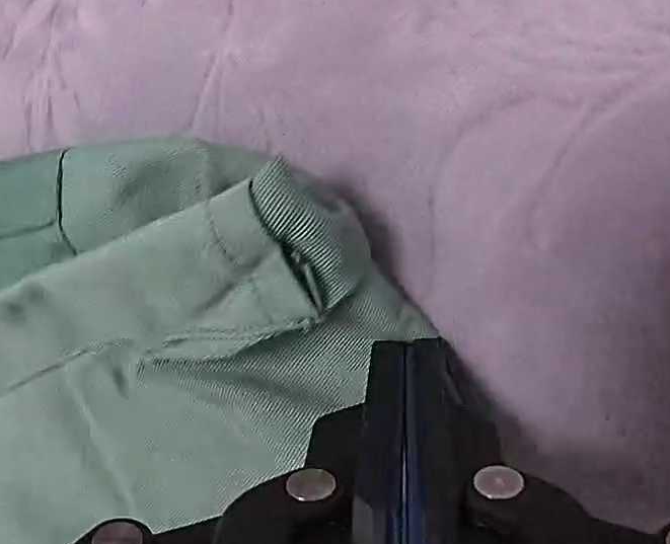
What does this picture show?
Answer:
It shows a black gripper at the edge of a folded green garment or cloth lying on a pinkish-purple fabric surface.
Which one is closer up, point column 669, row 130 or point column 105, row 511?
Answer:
point column 669, row 130
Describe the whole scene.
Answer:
A green piece of fabric with stitched seams lies partly folded over on a soft, pinkish-purple cloth surface. A black gripper with its jaws together reaches in from the bottom of the view, over the edge of the green fabric.
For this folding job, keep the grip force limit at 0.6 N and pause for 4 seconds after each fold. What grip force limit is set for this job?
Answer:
The grip force limit is 0.6 N.
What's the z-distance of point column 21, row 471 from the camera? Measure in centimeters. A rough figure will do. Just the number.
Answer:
14
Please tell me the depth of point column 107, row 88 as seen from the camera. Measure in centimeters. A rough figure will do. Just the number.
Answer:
13
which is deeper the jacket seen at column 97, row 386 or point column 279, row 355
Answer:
jacket seen at column 97, row 386
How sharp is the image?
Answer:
Somewhat soft and grainy
